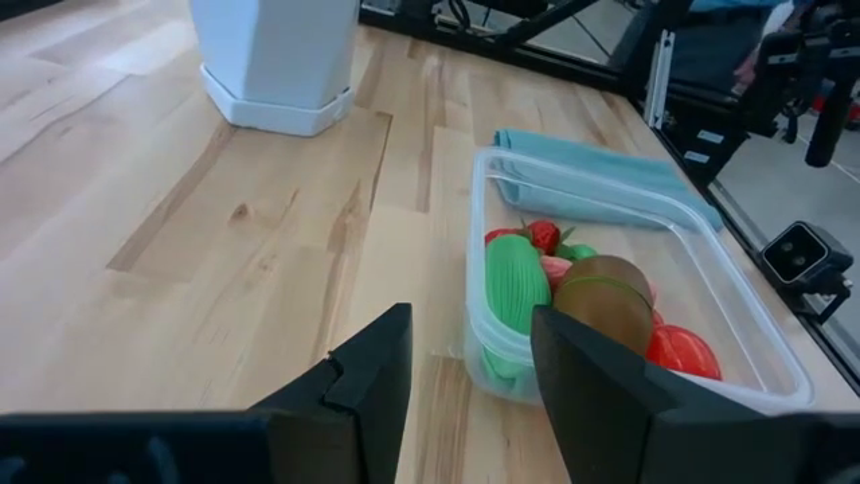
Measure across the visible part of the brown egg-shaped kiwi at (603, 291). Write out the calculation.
True span ≈ 5.0 cm
Edges: (568, 271), (652, 318)
Span in pixels = √((652 − 568)² + (318 − 271)²) = 96 px
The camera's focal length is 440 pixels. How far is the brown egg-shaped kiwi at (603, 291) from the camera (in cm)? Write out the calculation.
Depth = focal length × true span / span in pixels = 440 × 5.0 / 96 = 22.9 cm
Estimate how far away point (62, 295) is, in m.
0.223
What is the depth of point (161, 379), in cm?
20.3
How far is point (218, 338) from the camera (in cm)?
22.7
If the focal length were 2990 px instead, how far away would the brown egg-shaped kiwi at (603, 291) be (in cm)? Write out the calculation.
Depth = focal length × true span / span in pixels = 2990 × 5.0 / 96 = 155.7 cm
